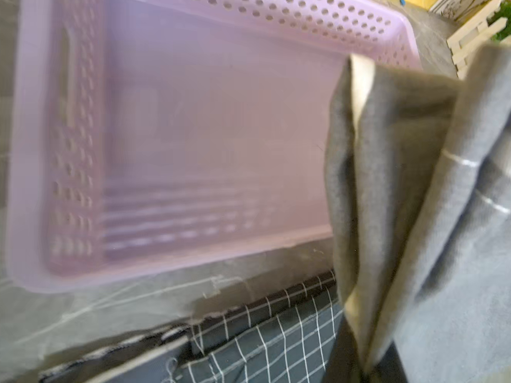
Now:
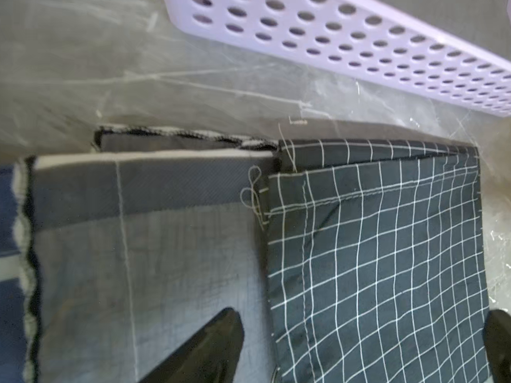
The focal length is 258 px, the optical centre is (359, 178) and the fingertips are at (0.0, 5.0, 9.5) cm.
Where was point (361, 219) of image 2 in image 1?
[267, 367]
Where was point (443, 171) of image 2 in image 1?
[341, 293]
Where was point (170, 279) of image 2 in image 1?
out of view
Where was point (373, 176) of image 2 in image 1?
[273, 329]
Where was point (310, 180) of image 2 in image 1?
[216, 357]
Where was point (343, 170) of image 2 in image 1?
[245, 336]
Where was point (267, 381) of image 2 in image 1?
out of view
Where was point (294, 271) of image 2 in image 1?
out of view
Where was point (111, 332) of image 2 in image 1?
out of view
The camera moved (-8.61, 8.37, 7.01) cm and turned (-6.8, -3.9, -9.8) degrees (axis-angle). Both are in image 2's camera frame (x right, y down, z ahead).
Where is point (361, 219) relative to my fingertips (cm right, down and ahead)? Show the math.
Same point in image 1: (267, 367)
Lens distortion: small
With the camera's turn undone = (267, 367) rotated by (6.8, 3.9, 9.8) degrees = (267, 305)
Disparity in x = 267 - 361 = -94 px
Pixels from centre = 267 - 359 = -92 px
Depth = (focal length * move right - pixels from centre * move ahead) / disparity = (258 * (-8.61) - (-92) * 7.01) / (-94) = (-2221.38 - (-644.92)) / (-94) = -1576.46 / (-94) = 16.8 cm
Right of the camera ~ 0.2 cm
Down from the camera ~ 2.5 cm
From the fingertips = (right, down, depth) - fingertips = (0.2, 2.5, 16.8) - (0.0, 5.0, 9.5) = (0.2, -2.5, 7.3) cm
Between the fingers? no
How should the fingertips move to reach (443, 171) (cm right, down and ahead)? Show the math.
Same point in image 1: (341, 293)
Lens distortion: small
With the camera's turn undone = (341, 293) rotated by (6.8, 3.9, 9.8) degrees = (343, 255)
Disparity in x = 343 - 443 = -100 px
Pixels from centre = 343 - 359 = -16 px
Depth = (focal length * move right - pixels from centre * move ahead) / disparity = (258 * (-8.61) - (-16) * 7.01) / (-100) = (-2221.38 - (-112.16)) / (-100) = -2109.22 / (-100) = 21.1 cm
Right of the camera = (x - centre x) * depth / focal length = (443 - 359) * 21.1 / 258 = 6.9 cm
Down from the camera = (y - centre y) * depth / focal length = (171 - 178) * 21.1 / 258 = -0.6 cm
From the fingertips = (right, down, depth) - fingertips = (6.9, -0.6, 21.1) - (0.0, 5.0, 9.5) = (6.9, -5.6, 11.6) cm
Between the fingers? no
